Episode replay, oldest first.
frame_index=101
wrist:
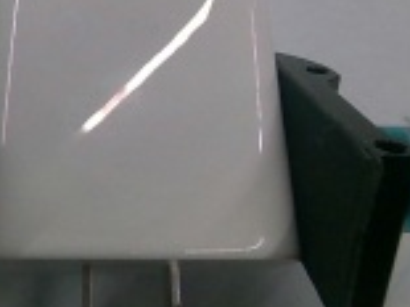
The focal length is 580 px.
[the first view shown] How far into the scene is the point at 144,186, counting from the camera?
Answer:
7.6 centimeters
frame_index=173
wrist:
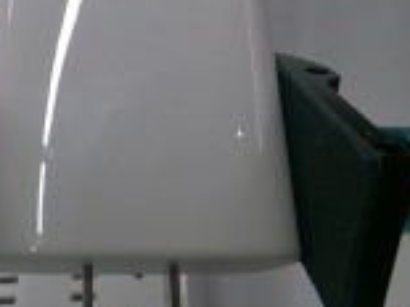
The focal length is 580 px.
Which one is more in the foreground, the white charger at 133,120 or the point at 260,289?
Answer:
The white charger at 133,120
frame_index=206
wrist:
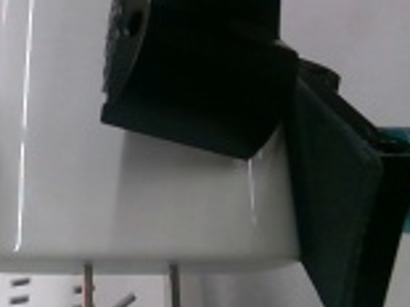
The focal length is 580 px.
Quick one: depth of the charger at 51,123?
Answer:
8.4 centimeters
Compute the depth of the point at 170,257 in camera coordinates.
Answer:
8.7 centimeters
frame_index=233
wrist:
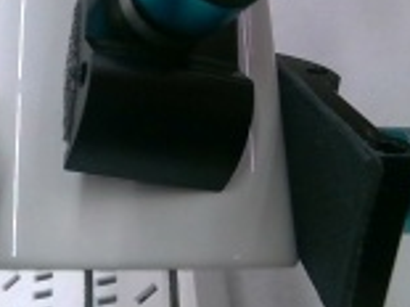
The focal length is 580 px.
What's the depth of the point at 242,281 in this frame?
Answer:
20.6 centimeters
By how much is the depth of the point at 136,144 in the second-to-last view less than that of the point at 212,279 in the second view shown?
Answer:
10.8 centimeters
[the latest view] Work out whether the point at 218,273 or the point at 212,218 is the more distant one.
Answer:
The point at 218,273
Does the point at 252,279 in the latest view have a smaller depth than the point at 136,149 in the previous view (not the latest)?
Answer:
Nope
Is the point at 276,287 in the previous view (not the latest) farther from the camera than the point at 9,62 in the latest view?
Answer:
Yep
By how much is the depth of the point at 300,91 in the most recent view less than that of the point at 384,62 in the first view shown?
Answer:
4.1 centimeters
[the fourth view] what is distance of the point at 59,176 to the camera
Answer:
8.5 centimeters
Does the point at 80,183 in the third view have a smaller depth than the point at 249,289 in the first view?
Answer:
Yep
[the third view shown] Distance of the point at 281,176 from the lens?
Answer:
9.5 centimeters
